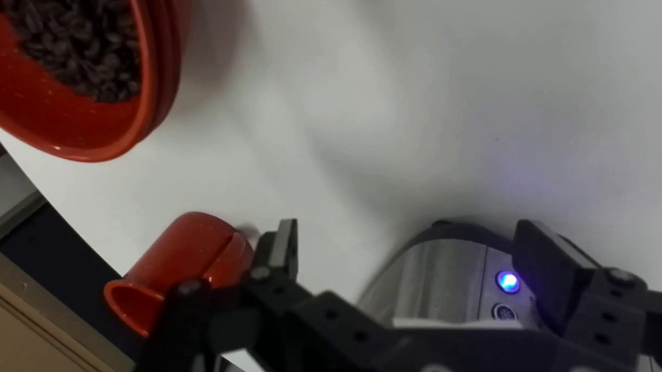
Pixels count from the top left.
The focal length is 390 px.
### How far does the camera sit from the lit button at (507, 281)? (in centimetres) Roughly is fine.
19 cm

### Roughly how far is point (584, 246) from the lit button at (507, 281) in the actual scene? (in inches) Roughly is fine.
2 in

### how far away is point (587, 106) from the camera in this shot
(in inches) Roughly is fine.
7 in

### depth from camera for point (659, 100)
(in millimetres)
161 mm

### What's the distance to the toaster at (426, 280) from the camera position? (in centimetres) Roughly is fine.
20 cm

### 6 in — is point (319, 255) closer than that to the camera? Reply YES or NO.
NO

